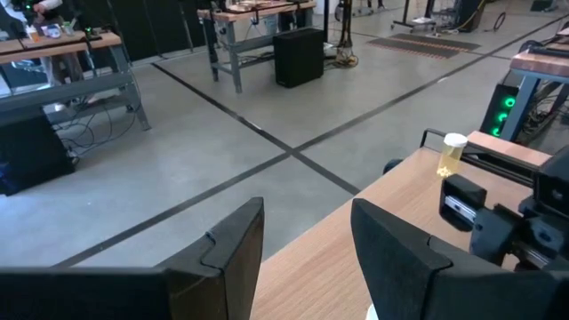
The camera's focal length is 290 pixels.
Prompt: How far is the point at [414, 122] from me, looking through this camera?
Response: It's roughly 2.54 metres from the lens.

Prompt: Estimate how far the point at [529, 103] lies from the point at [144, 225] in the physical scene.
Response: roughly 2.13 metres

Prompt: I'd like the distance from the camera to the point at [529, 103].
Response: It's about 1.36 metres away.

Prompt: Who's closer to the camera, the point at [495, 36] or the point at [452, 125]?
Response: The point at [452, 125] is nearer the lens.

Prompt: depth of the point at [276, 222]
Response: 1.65 metres, roughly.

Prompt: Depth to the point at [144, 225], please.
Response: The point at [144, 225] sits about 1.70 metres away.

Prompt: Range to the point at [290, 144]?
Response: Roughly 2.34 metres from the viewpoint.

